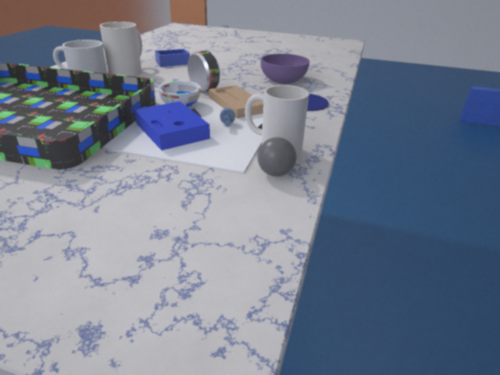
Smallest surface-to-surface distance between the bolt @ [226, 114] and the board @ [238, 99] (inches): 0.7
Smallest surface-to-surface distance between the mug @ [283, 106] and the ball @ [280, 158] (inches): 0.3
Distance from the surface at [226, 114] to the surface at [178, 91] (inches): 6.4
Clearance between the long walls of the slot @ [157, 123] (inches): 0.5
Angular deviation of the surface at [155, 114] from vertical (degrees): 90
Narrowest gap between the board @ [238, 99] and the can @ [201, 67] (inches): 0.6
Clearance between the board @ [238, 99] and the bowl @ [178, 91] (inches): 1.2
